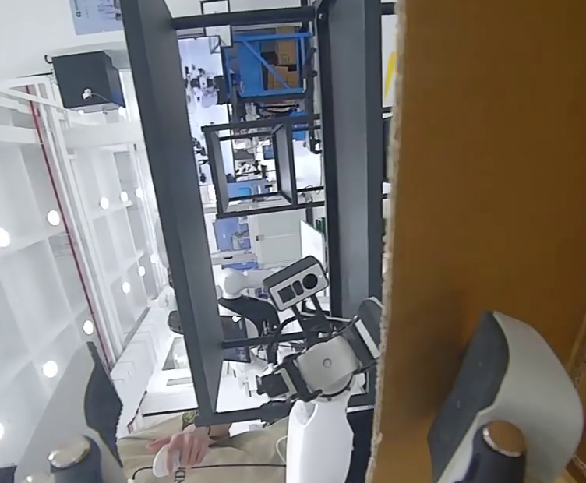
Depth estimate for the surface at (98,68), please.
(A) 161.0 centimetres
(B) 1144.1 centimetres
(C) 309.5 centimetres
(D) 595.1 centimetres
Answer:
(C) 309.5 centimetres
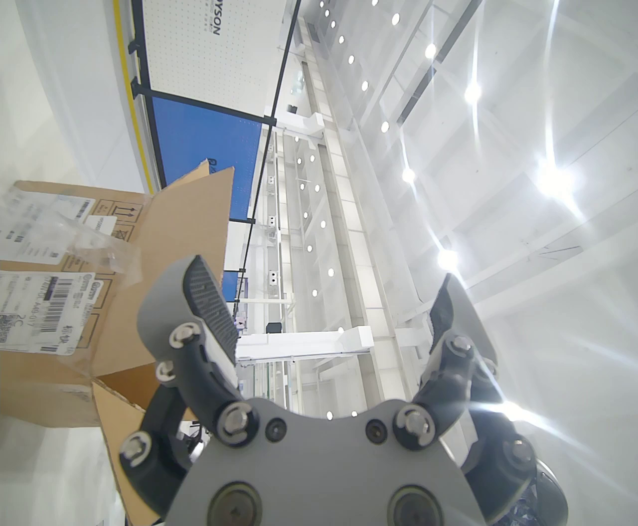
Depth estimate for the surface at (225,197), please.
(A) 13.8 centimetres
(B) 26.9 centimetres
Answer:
(B) 26.9 centimetres
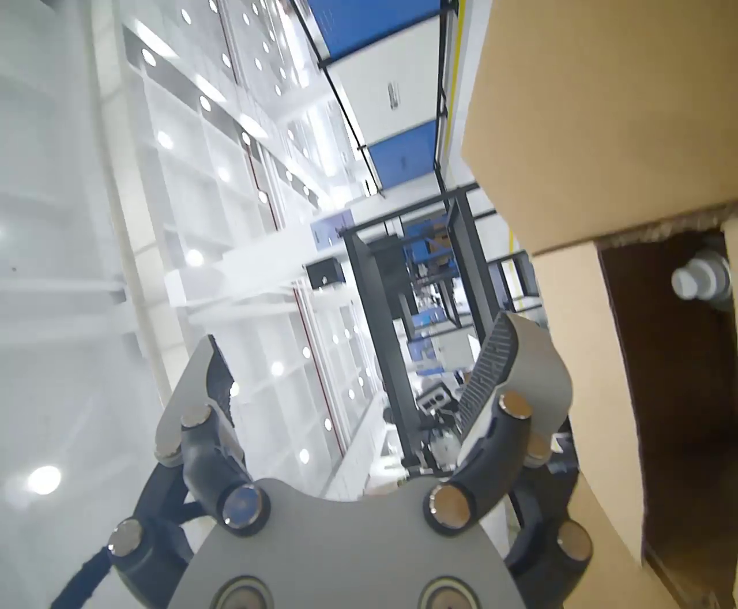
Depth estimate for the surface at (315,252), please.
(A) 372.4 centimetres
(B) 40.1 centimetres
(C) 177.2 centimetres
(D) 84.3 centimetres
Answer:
(A) 372.4 centimetres
